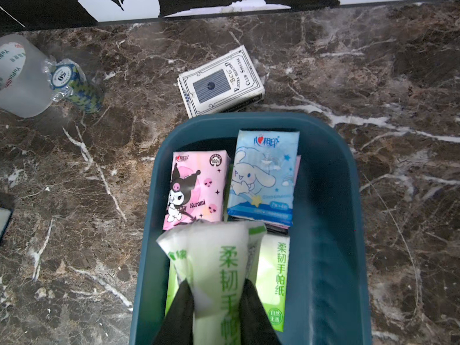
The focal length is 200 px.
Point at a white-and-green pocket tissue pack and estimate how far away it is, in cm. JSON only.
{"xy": [218, 252], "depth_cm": 8.3}
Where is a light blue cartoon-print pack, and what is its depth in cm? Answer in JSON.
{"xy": [265, 174], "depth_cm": 16.4}
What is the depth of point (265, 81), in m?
0.250
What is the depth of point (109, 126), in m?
0.276
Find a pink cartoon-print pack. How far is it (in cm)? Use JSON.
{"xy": [197, 189], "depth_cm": 17.1}
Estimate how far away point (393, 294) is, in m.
0.182
